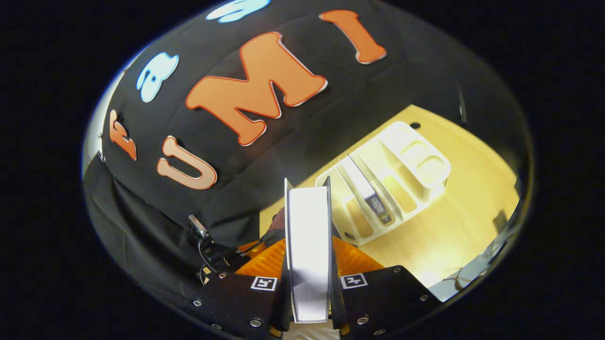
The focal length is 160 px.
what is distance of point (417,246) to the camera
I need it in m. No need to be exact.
0.31 metres.
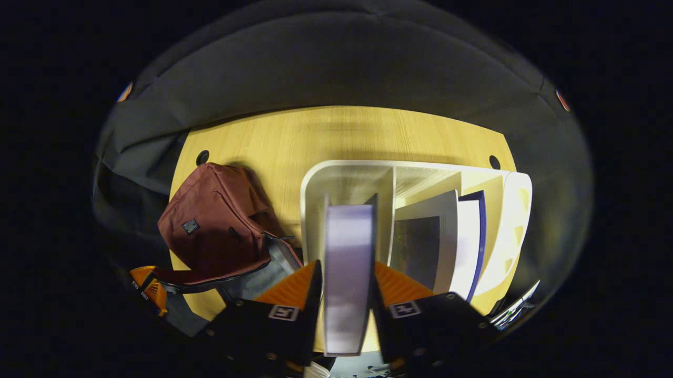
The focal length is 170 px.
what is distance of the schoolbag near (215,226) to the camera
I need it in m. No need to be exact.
0.28 metres.
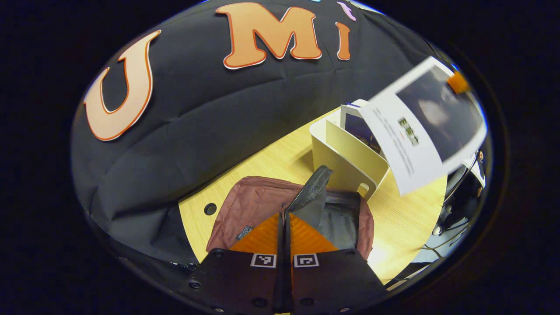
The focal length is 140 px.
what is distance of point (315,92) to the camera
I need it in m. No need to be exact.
0.54 metres.
